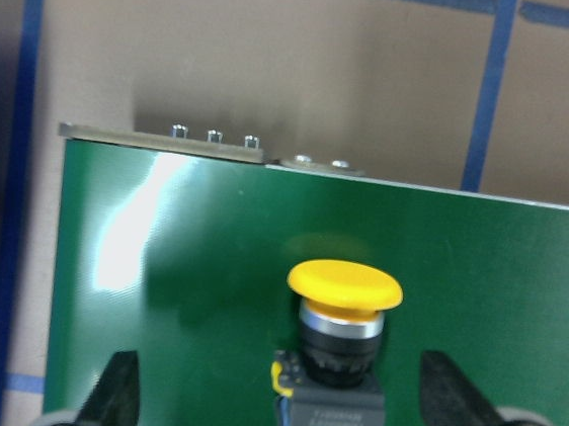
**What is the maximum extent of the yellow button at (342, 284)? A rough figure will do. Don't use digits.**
Four centimetres.

